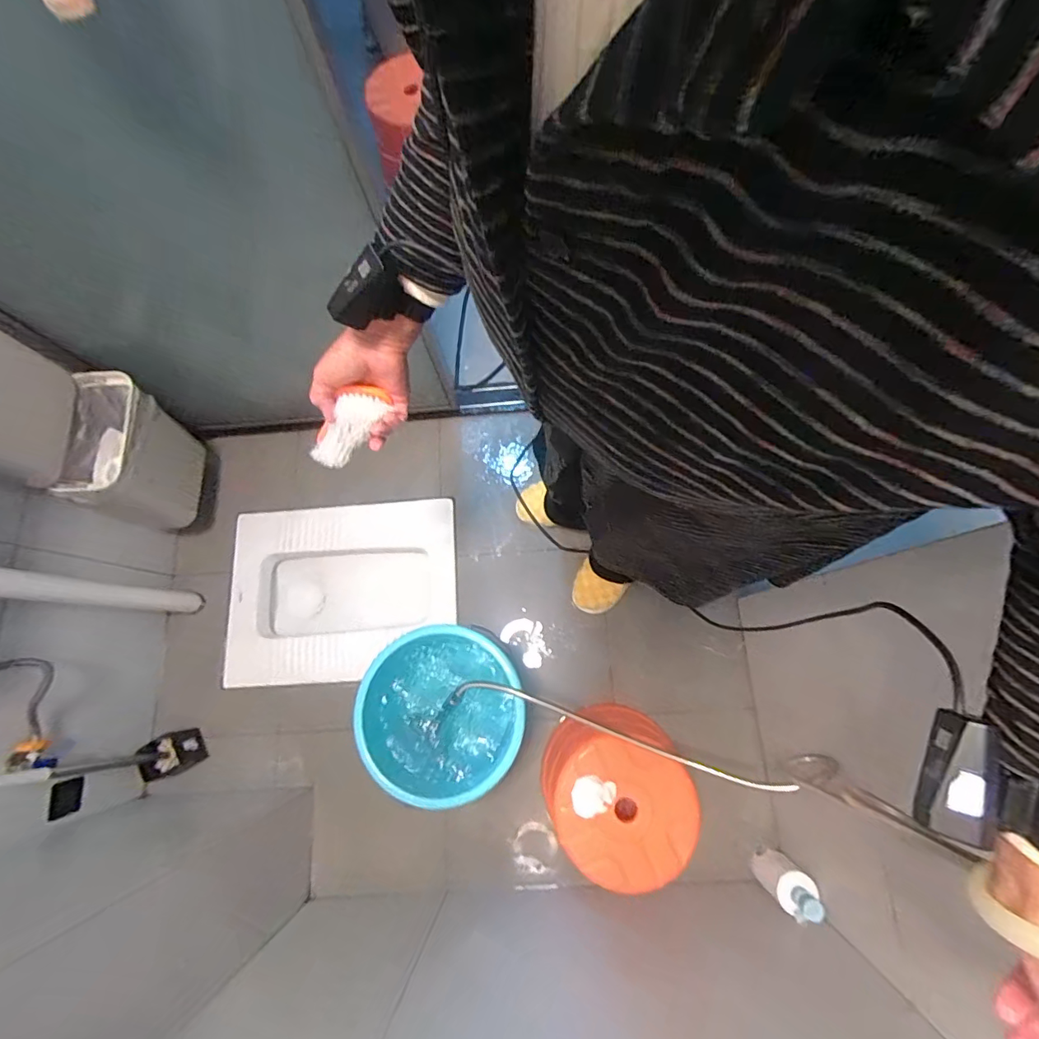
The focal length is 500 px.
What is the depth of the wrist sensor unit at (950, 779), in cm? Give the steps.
Edge pixels: (953, 710), (953, 840)
Physical span ≈ 7.6 cm
Apparent span = 840 − 710 = 130 px
Distance from the camera = focal length × physical span / apparent span = 500 × 7.6 / 130 = 29.2 cm
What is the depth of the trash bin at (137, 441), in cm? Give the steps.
Edge pixels: (69, 436), (206, 464)
Physical span ≈ 30.5 cm
Apparent span = √((206 − 69)² + (464 − 436)²) = 140 px
Distance from the camera = focal length × physical span / apparent span = 500 × 30.5 / 140 = 108.9 cm
